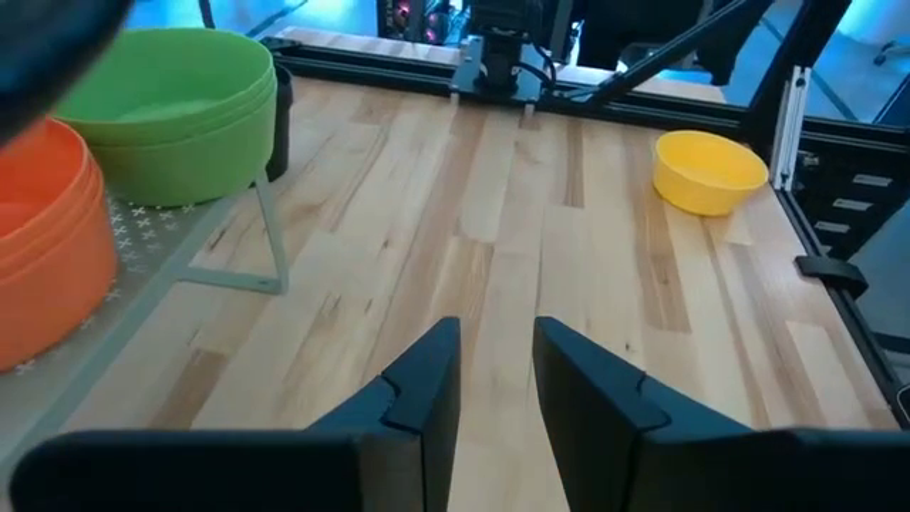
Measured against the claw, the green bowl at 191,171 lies left.
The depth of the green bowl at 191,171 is 9 inches.
